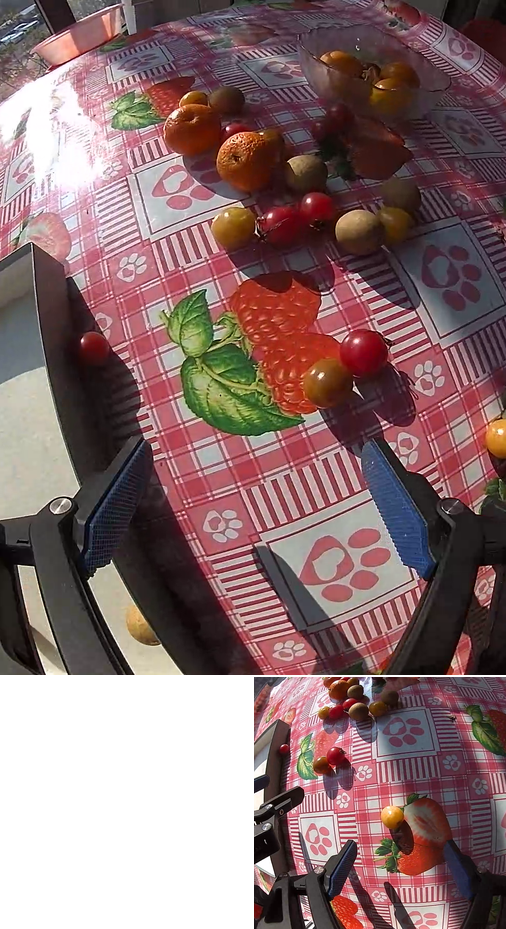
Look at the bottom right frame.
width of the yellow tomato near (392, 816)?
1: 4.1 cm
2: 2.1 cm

2: 2.1 cm

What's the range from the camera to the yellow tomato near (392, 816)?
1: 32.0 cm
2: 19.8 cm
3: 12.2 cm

3: 12.2 cm

